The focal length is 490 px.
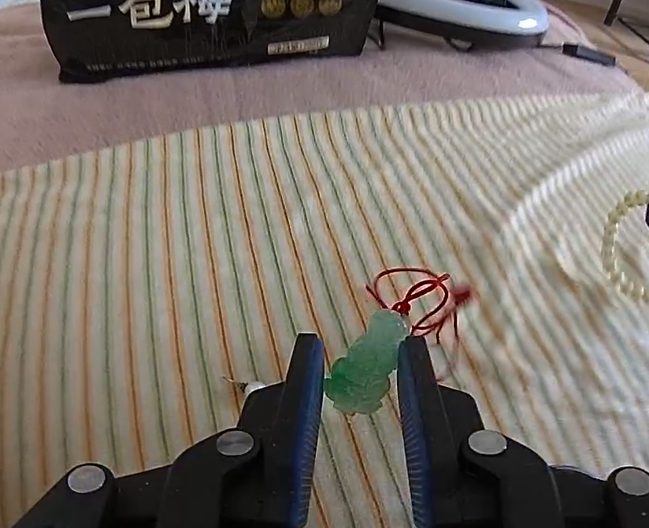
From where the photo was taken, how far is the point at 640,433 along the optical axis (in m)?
0.173

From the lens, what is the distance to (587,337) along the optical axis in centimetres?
20.2

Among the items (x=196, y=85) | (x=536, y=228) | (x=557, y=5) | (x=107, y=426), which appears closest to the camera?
(x=107, y=426)

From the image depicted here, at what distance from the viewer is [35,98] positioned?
0.275m

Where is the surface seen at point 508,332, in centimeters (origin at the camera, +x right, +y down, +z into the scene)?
(8.0, 3.1, 20.1)

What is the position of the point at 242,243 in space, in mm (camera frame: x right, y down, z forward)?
(-37, -9, 216)

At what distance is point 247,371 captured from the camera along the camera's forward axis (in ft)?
0.585

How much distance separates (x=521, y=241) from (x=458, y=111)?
0.113 meters

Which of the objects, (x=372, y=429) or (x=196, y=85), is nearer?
(x=372, y=429)

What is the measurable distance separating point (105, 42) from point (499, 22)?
0.316 meters

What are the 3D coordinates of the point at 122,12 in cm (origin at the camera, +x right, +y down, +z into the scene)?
(-13.3, -15.8, 26.3)

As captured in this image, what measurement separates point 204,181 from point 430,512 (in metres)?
0.201

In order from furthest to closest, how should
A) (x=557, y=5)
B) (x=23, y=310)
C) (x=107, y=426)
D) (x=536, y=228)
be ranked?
(x=557, y=5), (x=536, y=228), (x=23, y=310), (x=107, y=426)

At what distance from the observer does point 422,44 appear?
37.6cm

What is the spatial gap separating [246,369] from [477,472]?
0.118 m

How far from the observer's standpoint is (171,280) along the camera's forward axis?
0.653ft

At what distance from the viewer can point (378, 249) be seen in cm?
22.3

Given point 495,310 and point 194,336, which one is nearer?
point 194,336

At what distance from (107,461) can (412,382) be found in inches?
4.54

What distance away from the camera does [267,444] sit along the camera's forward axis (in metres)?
0.083

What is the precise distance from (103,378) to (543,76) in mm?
402

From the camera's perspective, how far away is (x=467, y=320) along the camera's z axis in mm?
203

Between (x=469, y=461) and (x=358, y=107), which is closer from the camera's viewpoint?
(x=469, y=461)
